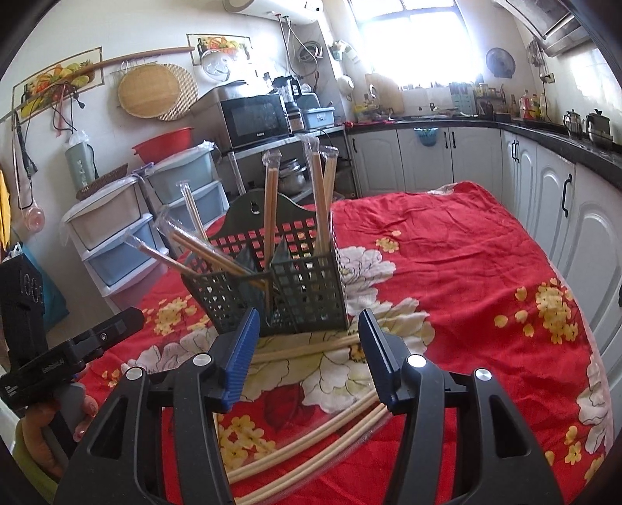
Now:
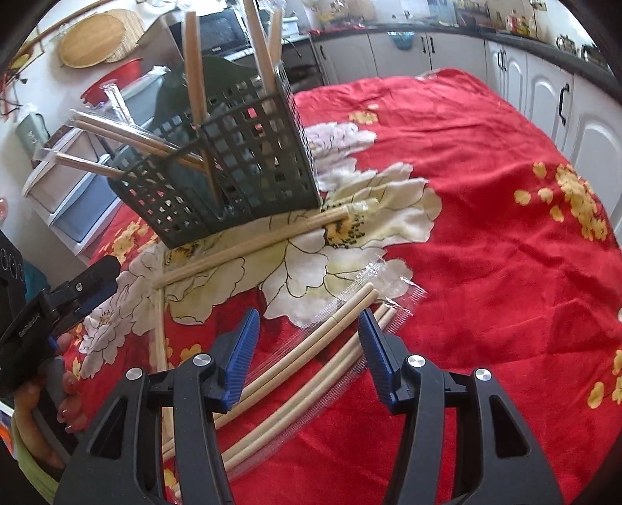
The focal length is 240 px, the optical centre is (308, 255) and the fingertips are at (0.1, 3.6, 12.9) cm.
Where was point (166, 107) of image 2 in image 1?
[232, 224]
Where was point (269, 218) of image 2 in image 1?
[310, 335]
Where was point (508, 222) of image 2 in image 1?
[485, 343]
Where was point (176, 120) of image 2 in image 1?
[241, 237]
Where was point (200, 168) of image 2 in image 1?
[261, 286]
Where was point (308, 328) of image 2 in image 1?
[332, 413]
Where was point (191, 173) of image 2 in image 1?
[254, 289]
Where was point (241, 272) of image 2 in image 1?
[286, 370]
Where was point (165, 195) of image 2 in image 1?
[230, 301]
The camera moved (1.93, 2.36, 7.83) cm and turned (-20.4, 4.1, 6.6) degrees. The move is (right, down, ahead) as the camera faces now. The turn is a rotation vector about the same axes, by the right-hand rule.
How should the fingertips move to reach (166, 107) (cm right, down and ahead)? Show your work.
Same point in image 1: (232, 224)
Lens distortion: too large to triangulate
Depth by eye ≈ 17.2 cm
Right of the camera ≈ -14.1 cm
Down from the camera ≈ -14.7 cm
From the fingertips = (right, down, depth) - fingertips = (-14.1, -14.7, 17.2) - (0.1, 3.6, 12.9) = (-14.2, -18.3, 4.3) cm
Between the fingers? no
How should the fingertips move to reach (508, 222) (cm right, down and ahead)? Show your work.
Same point in image 1: (485, 343)
Lens distortion: large, but it has little effect on this depth
With the camera's turn undone = (485, 343) rotated by (20.4, -4.1, -6.6) degrees = (456, 234)
Parallax in x = 456 - 508 = -52 px
Pixels from centre = 456 - 308 = 148 px
Depth = (focal length · move right - pixels from centre · move ahead) / parallax = (240 · 1.93 - 148 · 7.83) / (-52) = (463.2 - 1158.84) / (-52) = -695.64 / (-52) = 13.4 cm
Right of the camera ≈ 15.3 cm
Down from the camera ≈ -2.5 cm
From the fingertips = (right, down, depth) - fingertips = (15.3, -2.5, 13.4) - (0.1, 3.6, 12.9) = (15.2, -6.1, 0.5) cm
Between the fingers? no
